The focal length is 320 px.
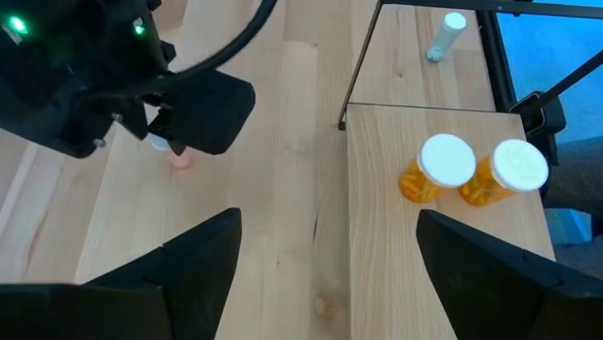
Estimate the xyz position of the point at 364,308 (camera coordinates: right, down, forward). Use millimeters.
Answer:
(55, 120, 273)

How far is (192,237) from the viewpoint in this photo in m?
0.081

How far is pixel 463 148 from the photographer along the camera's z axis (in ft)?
0.851

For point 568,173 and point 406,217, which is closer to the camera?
point 406,217

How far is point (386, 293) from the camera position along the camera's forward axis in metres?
0.278

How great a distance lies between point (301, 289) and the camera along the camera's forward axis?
0.319 metres

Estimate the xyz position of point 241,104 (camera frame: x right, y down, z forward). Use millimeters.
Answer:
(-43, -47, 224)

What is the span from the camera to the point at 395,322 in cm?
27.0

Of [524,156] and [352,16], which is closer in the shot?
[524,156]

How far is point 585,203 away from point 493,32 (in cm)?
46.6

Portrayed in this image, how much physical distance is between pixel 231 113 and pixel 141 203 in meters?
0.191

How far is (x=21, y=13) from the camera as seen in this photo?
117 mm

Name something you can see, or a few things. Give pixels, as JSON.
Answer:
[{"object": "small pinkish bottle", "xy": [180, 160]}]

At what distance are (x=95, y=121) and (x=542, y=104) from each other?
420mm

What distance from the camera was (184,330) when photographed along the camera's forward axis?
69mm

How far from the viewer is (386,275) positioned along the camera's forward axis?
284 millimetres

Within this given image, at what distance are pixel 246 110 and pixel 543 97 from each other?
31.9 centimetres

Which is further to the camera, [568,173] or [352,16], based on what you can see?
[568,173]
